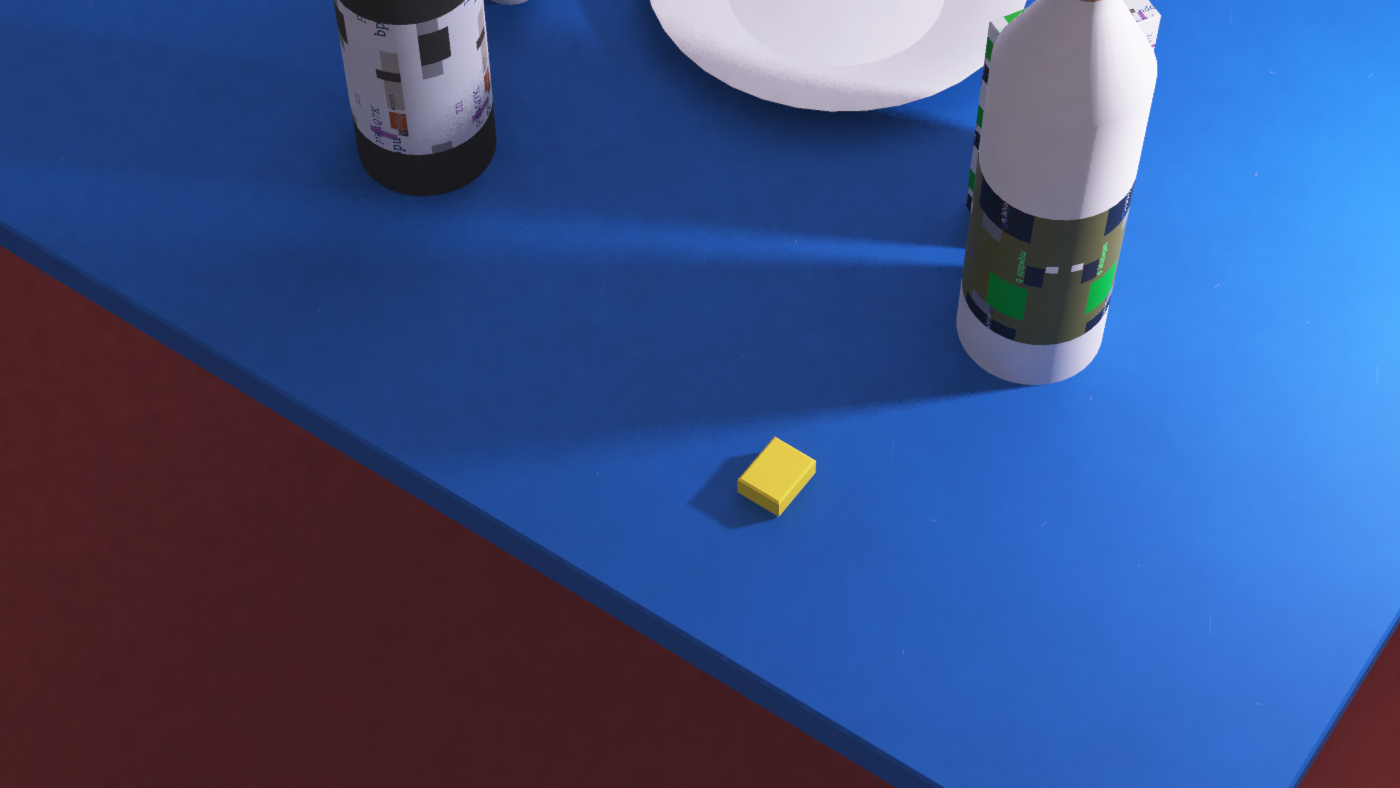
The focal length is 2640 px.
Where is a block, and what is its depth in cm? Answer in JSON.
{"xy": [776, 476], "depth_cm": 151.0}
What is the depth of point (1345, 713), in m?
2.442
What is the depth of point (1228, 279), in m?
1.611
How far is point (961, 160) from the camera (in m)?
1.666
